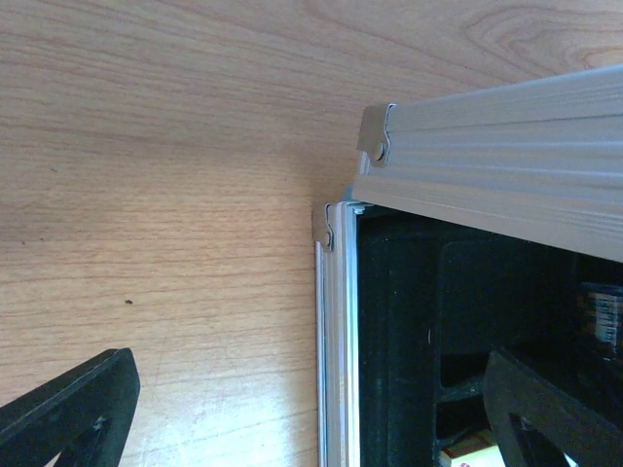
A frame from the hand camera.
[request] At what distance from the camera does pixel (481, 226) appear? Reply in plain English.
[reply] Relative to the camera, pixel (481, 226) sits at a depth of 8.9 cm.
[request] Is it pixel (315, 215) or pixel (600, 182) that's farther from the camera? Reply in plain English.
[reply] Of pixel (315, 215) and pixel (600, 182), the more distant from the viewpoint is pixel (315, 215).
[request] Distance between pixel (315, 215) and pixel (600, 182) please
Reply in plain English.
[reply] A straight line from pixel (315, 215) to pixel (600, 182) would be 10.7 cm long.
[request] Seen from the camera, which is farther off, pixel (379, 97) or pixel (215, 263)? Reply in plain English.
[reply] Between pixel (379, 97) and pixel (215, 263), the one lying at greater depth is pixel (379, 97).
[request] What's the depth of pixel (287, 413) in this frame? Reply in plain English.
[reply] The range from the camera to pixel (287, 413) is 16.9 cm.
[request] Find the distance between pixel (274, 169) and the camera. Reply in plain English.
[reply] The range from the camera to pixel (274, 169) is 16.3 cm.
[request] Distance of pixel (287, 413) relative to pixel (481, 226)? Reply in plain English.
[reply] A string stretched from pixel (481, 226) to pixel (287, 413) would measure 12.4 cm.
